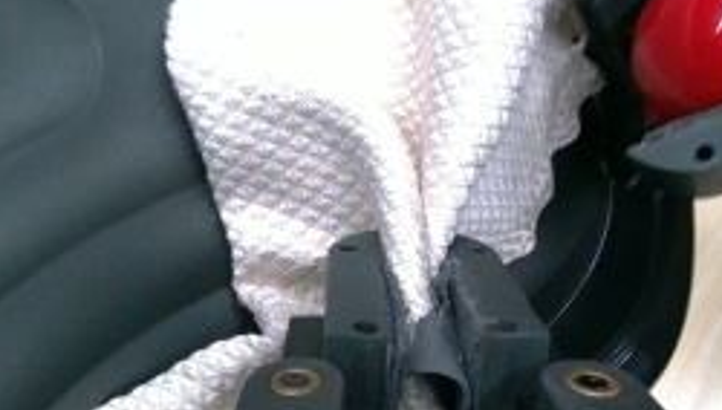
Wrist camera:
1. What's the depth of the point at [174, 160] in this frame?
122 mm
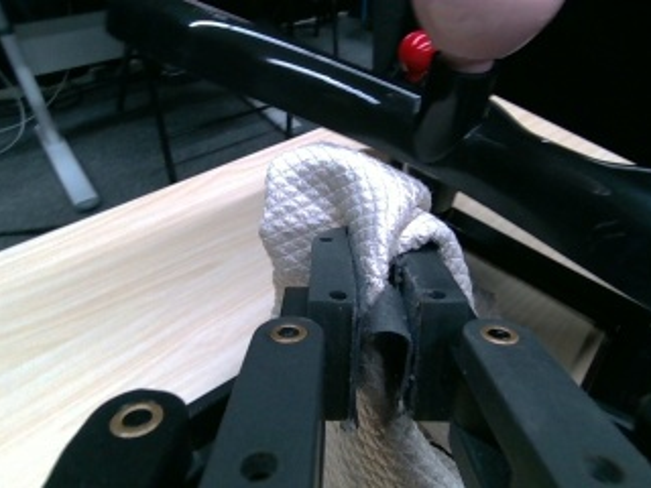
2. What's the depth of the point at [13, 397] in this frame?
274 mm
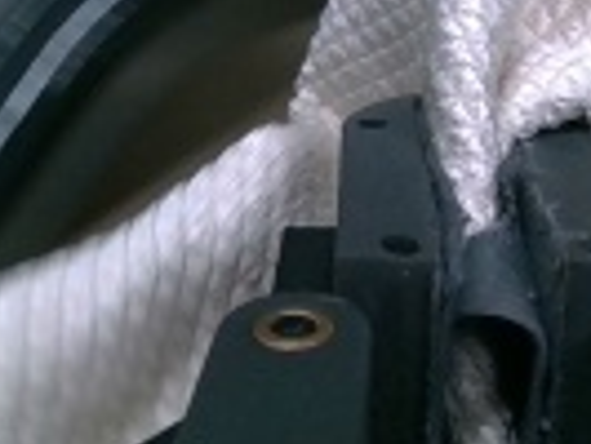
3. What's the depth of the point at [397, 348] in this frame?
77 mm
